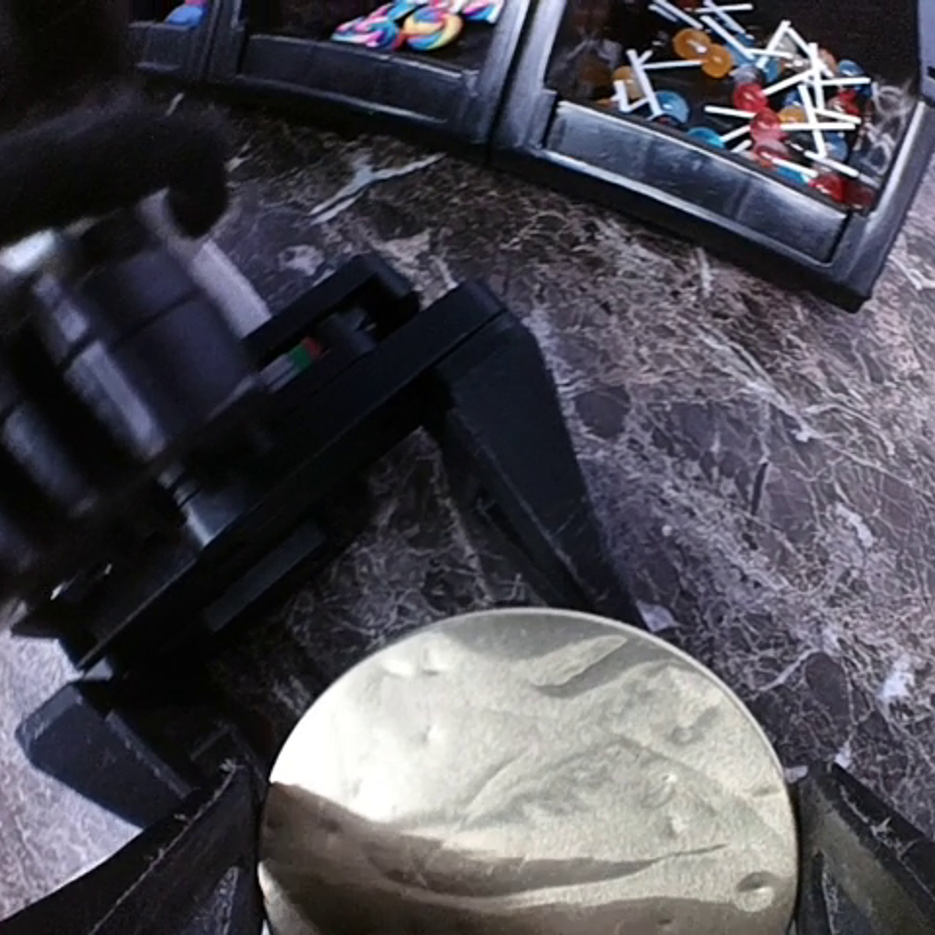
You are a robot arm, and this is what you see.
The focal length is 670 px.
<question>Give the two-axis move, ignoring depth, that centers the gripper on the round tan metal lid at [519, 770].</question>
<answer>left: 0.001 m, then up: 0.010 m</answer>
